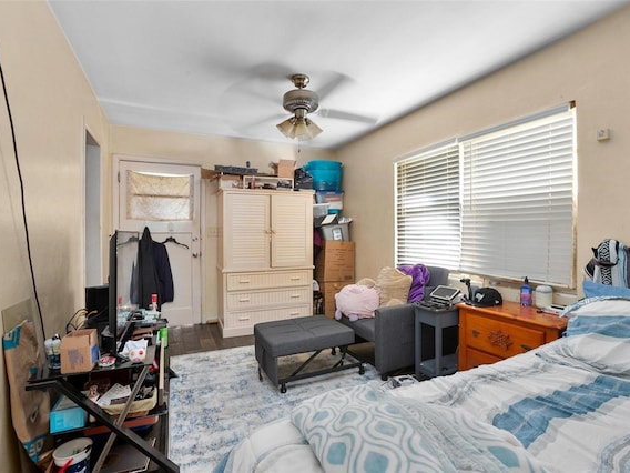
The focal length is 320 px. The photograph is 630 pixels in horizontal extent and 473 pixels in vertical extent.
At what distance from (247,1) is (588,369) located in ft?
8.27

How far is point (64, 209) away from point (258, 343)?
1676 millimetres

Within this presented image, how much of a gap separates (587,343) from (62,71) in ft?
10.9

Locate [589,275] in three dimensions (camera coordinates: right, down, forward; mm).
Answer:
(1695, 243, 1925)

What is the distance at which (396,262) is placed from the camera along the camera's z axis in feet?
12.7

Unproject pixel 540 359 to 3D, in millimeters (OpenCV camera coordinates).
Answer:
(1061, 575, 1476)

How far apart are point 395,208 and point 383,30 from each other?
82.2 inches

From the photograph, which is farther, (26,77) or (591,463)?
(26,77)

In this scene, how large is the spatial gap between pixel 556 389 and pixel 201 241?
4.19 meters

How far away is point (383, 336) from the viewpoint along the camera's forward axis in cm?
265

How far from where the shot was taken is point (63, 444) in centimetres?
135

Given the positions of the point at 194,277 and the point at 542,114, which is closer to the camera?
the point at 542,114

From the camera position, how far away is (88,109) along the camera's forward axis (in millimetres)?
2874

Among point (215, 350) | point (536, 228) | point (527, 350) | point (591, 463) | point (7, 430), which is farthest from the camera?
point (215, 350)

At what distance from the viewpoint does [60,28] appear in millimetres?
2160

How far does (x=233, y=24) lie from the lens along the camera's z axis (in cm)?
210

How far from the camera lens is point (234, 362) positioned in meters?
3.18

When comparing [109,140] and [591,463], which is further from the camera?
[109,140]

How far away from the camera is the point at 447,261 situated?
3162 millimetres

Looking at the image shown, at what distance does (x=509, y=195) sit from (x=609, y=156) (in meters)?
0.70

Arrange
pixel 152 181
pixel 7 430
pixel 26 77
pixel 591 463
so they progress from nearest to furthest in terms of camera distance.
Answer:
pixel 591 463 < pixel 7 430 < pixel 26 77 < pixel 152 181

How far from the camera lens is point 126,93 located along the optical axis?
10.5 ft

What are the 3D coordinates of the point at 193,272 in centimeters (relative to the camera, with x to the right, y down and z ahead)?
(-165, 49, 452)
